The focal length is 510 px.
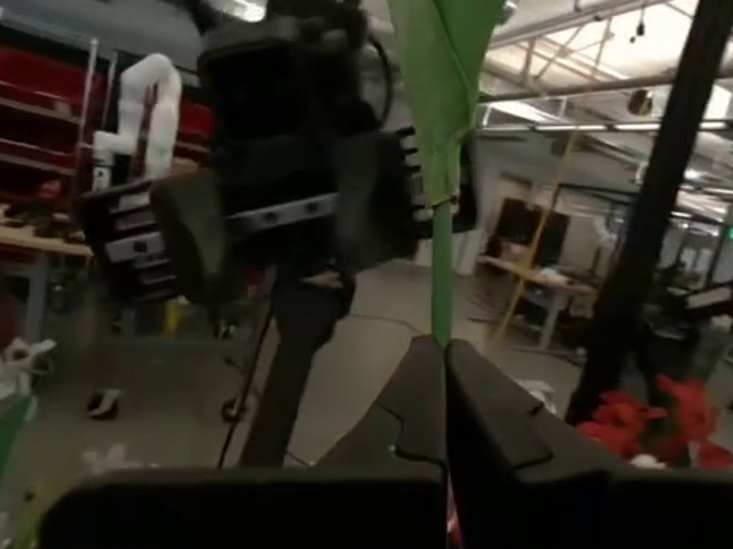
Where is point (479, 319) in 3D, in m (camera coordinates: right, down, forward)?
(1.185, 0.470, 5.260)

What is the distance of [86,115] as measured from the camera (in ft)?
11.097

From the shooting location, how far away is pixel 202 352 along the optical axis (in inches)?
126.49

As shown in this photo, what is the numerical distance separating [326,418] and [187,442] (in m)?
0.827

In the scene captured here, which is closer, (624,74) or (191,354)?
(191,354)

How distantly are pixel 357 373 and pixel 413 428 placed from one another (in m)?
3.574

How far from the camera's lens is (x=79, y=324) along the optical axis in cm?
319.5

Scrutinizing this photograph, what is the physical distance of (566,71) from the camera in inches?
181.13

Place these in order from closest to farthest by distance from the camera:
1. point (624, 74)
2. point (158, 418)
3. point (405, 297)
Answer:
point (158, 418), point (624, 74), point (405, 297)

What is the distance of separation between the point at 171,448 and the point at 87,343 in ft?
3.592

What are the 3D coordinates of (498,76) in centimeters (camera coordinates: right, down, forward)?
(132.3, -197.7, 502.0)

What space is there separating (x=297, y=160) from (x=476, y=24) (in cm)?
15.0

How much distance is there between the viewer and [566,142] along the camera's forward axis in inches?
198.92

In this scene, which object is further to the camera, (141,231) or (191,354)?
(191,354)

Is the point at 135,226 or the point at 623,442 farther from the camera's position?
the point at 623,442

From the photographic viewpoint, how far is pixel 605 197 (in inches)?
193.93

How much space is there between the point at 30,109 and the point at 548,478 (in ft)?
12.916

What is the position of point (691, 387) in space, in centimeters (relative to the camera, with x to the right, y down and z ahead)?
(25.4, 8.9, 38.0)

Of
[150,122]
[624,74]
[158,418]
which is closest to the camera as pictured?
[150,122]

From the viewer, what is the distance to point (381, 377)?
3593 mm

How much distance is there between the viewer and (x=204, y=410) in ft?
8.532

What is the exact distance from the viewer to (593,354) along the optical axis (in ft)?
1.870

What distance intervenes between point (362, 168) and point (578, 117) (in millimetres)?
5350
